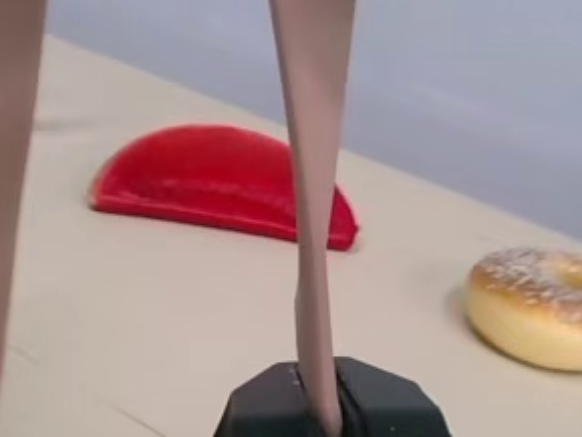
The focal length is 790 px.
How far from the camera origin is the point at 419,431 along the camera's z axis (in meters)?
0.072

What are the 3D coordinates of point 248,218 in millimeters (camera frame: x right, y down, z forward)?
(-23, 1, 417)

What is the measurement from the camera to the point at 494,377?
0.348 meters

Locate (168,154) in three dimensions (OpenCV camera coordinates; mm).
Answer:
(-65, -33, 416)

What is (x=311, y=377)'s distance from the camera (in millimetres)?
80

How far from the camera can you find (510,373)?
0.356m

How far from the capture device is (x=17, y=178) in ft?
0.384

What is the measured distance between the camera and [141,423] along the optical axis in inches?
9.68

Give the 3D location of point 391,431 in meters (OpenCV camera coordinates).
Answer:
(0.009, 0.020, 0.072)

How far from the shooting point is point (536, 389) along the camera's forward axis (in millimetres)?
348

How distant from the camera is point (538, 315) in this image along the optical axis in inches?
14.17

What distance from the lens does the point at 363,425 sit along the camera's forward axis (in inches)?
2.86
